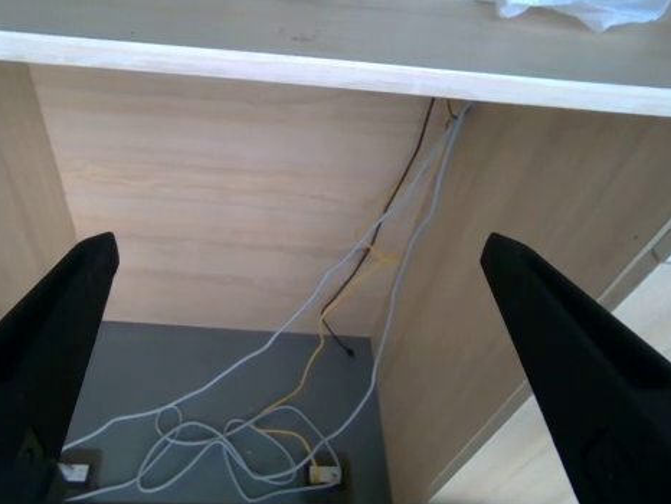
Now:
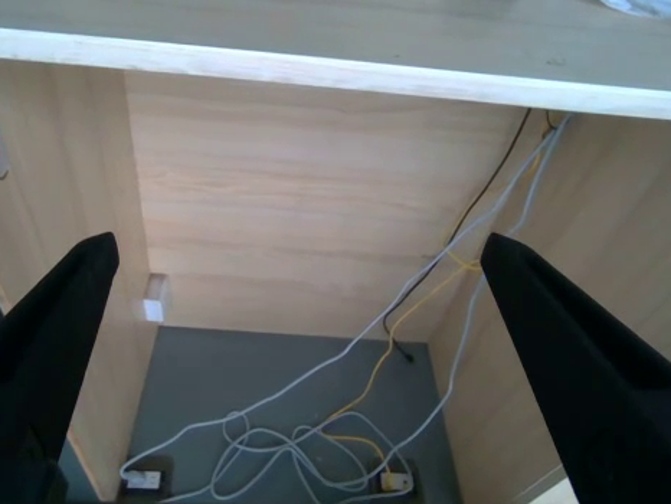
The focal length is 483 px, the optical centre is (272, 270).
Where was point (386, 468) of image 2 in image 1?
[312, 461]
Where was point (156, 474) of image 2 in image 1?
[84, 467]
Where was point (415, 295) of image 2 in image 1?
[350, 290]
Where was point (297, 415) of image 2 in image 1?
[231, 408]
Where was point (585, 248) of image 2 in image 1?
[480, 238]
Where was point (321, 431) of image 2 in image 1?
[254, 424]
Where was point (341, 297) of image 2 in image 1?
[277, 291]
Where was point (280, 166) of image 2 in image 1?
[195, 158]
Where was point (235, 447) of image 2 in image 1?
[165, 440]
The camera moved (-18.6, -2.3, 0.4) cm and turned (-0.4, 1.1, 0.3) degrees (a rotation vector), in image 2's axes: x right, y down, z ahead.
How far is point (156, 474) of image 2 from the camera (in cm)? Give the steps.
In image 1: (84, 467)
Lens distortion: small
With the camera's turn undone = (84, 467) rotated by (0.4, -1.1, -0.3) degrees = (75, 466)
Parallax in x = 75 - 156 = -81 px
Pixels from centre = 75 - 272 = -197 px
Depth = (focal length * move right - pixels from centre * move ahead) / parallax = (483 * (-18.6) - (-197) * 0.4) / (-81) = (-8983.8 - (-78.8)) / (-81) = -8905 / (-81) = 109.9 cm
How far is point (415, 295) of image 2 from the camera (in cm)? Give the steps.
In image 1: (350, 290)
Lens distortion: small
With the camera's turn undone = (350, 290) rotated by (0.4, -1.1, -0.3) degrees = (341, 286)
Parallax in x = 341 - 415 = -74 px
Pixels from centre = 341 - 272 = 69 px
Depth = (focal length * move right - pixels from centre * move ahead) / parallax = (483 * (-18.6) - 69 * 0.4) / (-74) = (-8983.8 - 27.6) / (-74) = -9011.4 / (-74) = 121.8 cm
